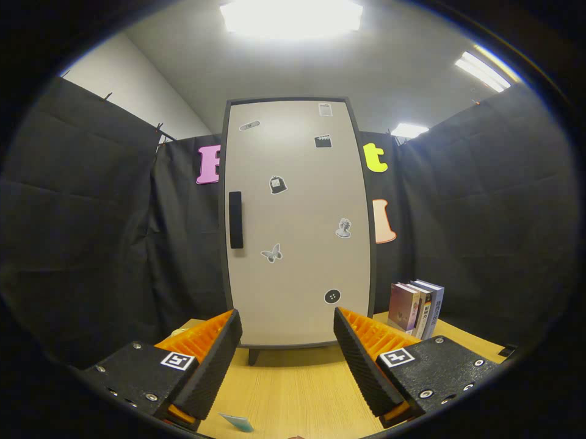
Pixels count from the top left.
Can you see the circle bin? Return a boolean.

False

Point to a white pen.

I can't find the white pen in this picture.

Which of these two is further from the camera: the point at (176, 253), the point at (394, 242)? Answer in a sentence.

The more distant is the point at (394, 242).

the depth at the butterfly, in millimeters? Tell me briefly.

416 mm or so.

